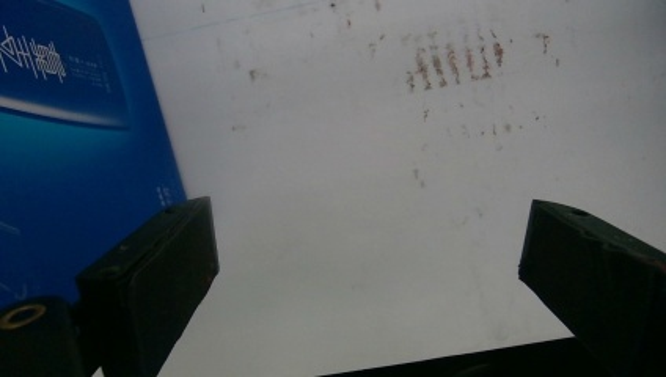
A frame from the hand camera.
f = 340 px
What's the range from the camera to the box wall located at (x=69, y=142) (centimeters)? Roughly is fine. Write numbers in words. Seventeen centimetres
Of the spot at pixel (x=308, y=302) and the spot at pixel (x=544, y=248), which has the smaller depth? The spot at pixel (x=544, y=248)
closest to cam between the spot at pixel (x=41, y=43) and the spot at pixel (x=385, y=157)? The spot at pixel (x=41, y=43)
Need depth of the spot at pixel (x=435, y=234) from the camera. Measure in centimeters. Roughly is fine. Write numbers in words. Twenty-seven centimetres
